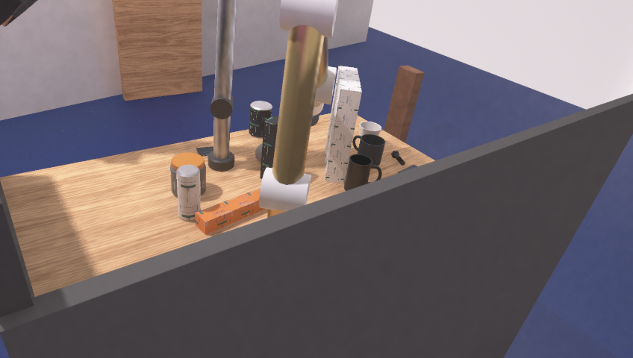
- How much greater is the camera distance to the mug at (359, 171) than to the surface at (307, 73) (centimeters)? No need to be exact.
= 41
- I need to know: is the surface at (371, 322) nearer the camera than the surface at (222, 8) is? Write 1 for yes and 0 for no.
= 1
- What's the straight distance from the mug at (359, 171) over to the can at (188, 192) (centimeters)? No need to be exact.
= 47
- Depth check: is the can at (188, 192) in front of the surface at (163, 299) from the camera's point of view? Write 1 for yes and 0 for no.
= 0
- Please estimate how far the surface at (371, 322) lies from the surface at (222, 133). Answer in centimeters. No need to be exact.
= 77
